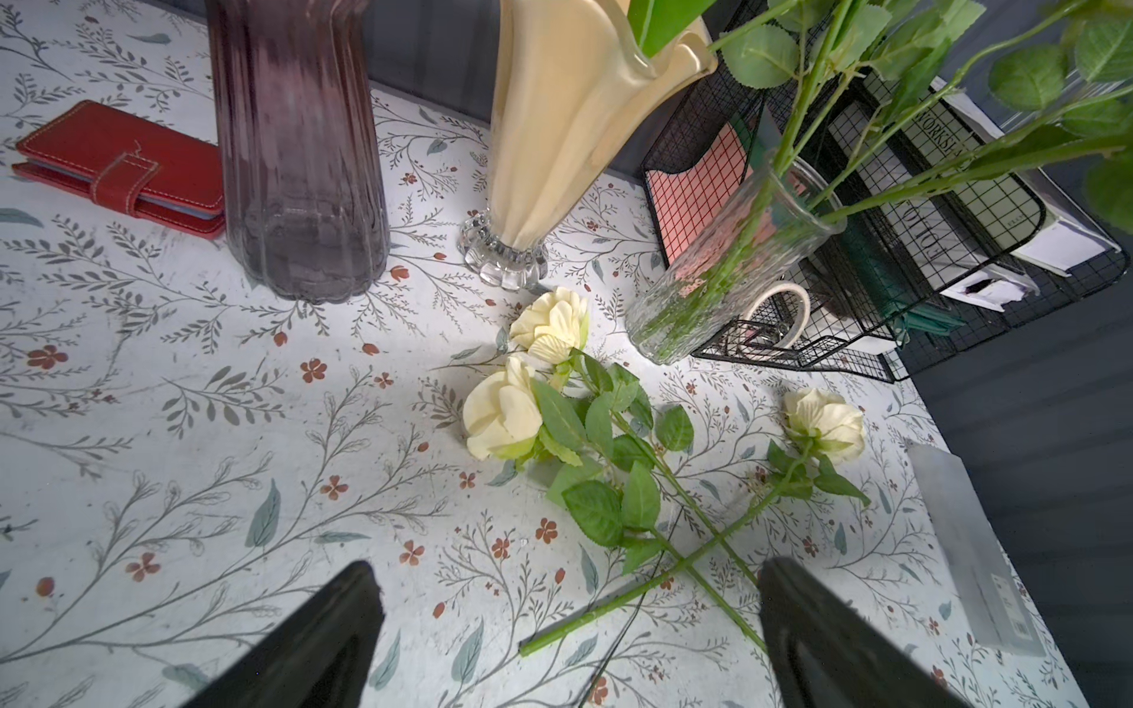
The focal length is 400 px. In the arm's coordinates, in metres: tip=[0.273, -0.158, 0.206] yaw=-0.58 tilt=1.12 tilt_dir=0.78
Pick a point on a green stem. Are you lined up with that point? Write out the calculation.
Green stem: pixel (552, 635)
Spot straight below the gripper: (440, 619)
Offset right in the image ~ 0.072 m
Offset up in the image ~ -0.007 m
Image right, in the arm's axes = (cos(yaw), sin(yaw)) = (cos(-0.58), sin(-0.58)) = (0.836, -0.548)
Image up, in the arm's axes = (-sin(yaw), cos(yaw)) = (0.548, 0.836)
Move = offset right * image right + offset up * image up = 0.072 * (0.836, -0.548) + (-0.007) * (0.548, 0.836) = (0.056, -0.045) m
Target = tip + move = (0.273, -0.158) + (0.056, -0.045) = (0.329, -0.203) m
Distance to move = sqrt(0.056**2 + (-0.045)**2) = 0.072 m
Lined up (within 0.02 m)? 0.072 >= 0.02, so no
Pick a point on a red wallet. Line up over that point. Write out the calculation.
Red wallet: pixel (100, 153)
Spot straight below the gripper: (440, 619)
Offset right in the image ~ -0.265 m
Offset up in the image ~ 0.237 m
Image right, in the arm's axes = (cos(yaw), sin(yaw)) = (cos(-0.58), sin(-0.58)) = (0.836, -0.548)
Image up, in the arm's axes = (-sin(yaw), cos(yaw)) = (0.548, 0.836)
Move = offset right * image right + offset up * image up = -0.265 * (0.836, -0.548) + 0.237 * (0.548, 0.836) = (-0.092, 0.343) m
Target = tip + move = (0.273, -0.158) + (-0.092, 0.343) = (0.181, 0.185) m
Distance to move = sqrt((-0.092)**2 + 0.343**2) = 0.355 m
Already lined up (within 0.02 m)? 0.355 >= 0.02, so no
